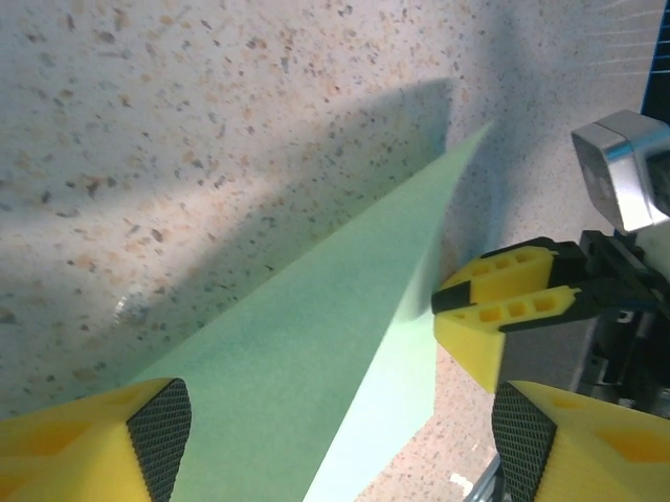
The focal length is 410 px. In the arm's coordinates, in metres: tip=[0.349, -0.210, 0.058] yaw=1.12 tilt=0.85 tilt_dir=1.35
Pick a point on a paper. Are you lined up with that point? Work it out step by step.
Paper: pixel (273, 373)
Spot straight below the gripper: (223, 330)
Gap right in the image ~ 0.018 m
Gap up in the image ~ -0.023 m
Image right, in the arm's axes = (cos(yaw), sin(yaw)) = (cos(1.12), sin(1.12)) = (0.436, 0.900)
Image up, in the arm's axes = (-sin(yaw), cos(yaw)) = (-0.900, 0.436)
Move = gap right * image right + gap up * image up = 0.018 * (0.436, 0.900) + (-0.023) * (-0.900, 0.436) = (0.029, 0.006) m
New position = tip + move = (0.349, -0.210) + (0.029, 0.006) = (0.378, -0.204) m
Length of the move = sqrt(0.029**2 + 0.006**2) = 0.030 m
Lined up (within 0.02 m)? 0.030 >= 0.02, so no
